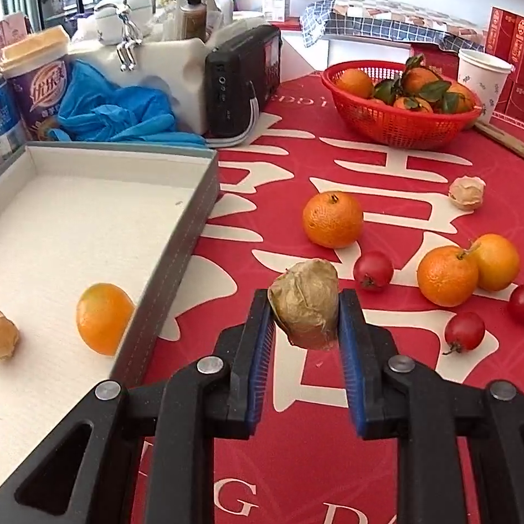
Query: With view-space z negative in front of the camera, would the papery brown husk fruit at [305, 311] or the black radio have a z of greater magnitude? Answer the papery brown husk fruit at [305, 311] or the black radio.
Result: the black radio
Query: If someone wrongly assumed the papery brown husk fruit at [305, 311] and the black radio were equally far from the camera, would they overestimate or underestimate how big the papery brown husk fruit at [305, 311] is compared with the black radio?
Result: overestimate
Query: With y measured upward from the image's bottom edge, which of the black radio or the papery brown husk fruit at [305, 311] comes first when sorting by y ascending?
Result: the papery brown husk fruit
